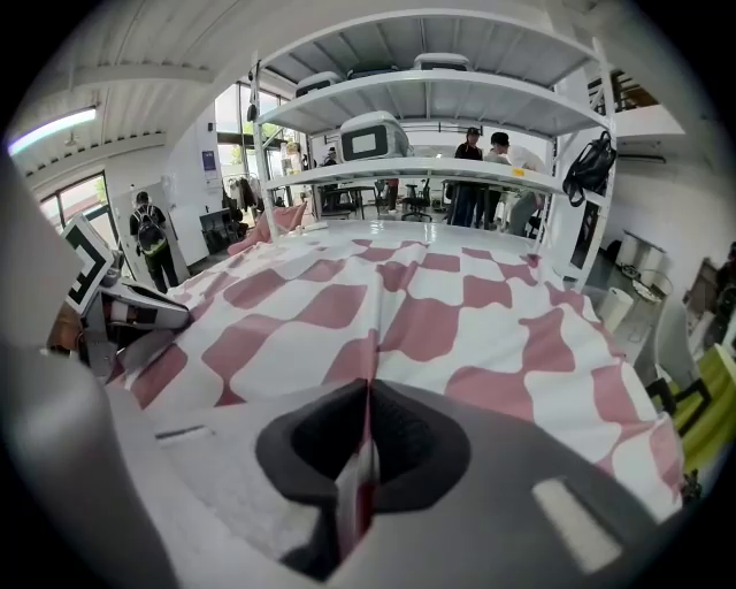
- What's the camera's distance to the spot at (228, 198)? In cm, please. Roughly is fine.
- Close to 315 centimetres.
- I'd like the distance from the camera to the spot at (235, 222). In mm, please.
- 3382 millimetres from the camera.
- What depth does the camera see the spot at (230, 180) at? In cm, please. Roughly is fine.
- 317 centimetres.
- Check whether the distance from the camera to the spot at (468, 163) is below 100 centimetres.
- Yes.
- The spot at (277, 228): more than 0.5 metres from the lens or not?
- Yes.
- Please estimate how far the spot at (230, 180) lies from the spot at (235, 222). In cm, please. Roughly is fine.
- roughly 116 centimetres
